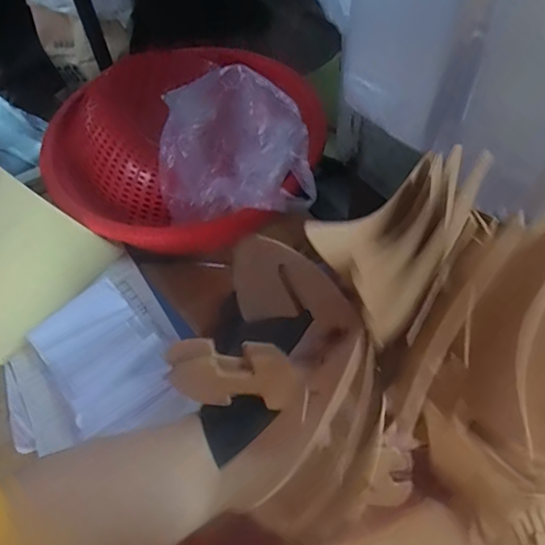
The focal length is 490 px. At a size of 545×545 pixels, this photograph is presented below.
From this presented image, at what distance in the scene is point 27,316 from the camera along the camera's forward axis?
2.104ft

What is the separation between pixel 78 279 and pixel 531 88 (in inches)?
22.78

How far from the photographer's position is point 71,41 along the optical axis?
1.85m

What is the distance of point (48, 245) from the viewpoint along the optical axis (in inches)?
24.66

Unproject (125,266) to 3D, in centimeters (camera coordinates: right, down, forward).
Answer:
(-20.7, -0.9, 69.7)

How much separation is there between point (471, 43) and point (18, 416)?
0.62 meters

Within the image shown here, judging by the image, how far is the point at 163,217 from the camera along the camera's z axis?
670 mm

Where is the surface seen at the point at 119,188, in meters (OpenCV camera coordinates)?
(-0.201, -0.111, 0.647)

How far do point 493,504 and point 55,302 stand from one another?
593mm

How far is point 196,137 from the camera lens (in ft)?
1.84

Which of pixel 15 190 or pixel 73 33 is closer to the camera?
pixel 15 190

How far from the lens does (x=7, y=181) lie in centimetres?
58.9

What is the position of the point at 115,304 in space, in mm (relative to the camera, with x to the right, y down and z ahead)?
(-196, 40, 616)

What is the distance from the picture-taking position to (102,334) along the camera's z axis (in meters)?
0.62

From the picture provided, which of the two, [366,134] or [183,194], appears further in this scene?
[183,194]

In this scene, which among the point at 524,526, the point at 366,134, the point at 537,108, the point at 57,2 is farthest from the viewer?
the point at 57,2

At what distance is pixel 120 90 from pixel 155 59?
0.212ft

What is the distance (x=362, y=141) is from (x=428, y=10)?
226 millimetres

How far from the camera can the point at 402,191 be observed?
263 millimetres

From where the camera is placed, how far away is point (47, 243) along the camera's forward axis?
62.4cm

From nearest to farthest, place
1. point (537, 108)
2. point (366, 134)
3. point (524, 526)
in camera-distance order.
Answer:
point (537, 108), point (524, 526), point (366, 134)

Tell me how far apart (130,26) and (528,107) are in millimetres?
2117

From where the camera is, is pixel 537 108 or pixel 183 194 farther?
pixel 183 194
